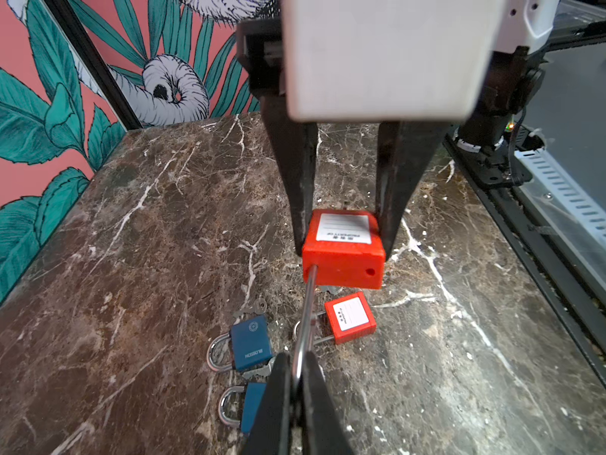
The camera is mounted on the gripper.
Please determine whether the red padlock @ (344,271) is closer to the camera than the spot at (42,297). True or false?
True
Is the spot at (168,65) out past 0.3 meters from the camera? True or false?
True
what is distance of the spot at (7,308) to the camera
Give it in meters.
The depth is 0.356 meters.
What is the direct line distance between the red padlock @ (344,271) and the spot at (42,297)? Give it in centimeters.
Estimated: 47.1 centimeters.
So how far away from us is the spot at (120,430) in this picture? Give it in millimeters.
Maybe 254 millimeters.
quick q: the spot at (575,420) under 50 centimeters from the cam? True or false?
True
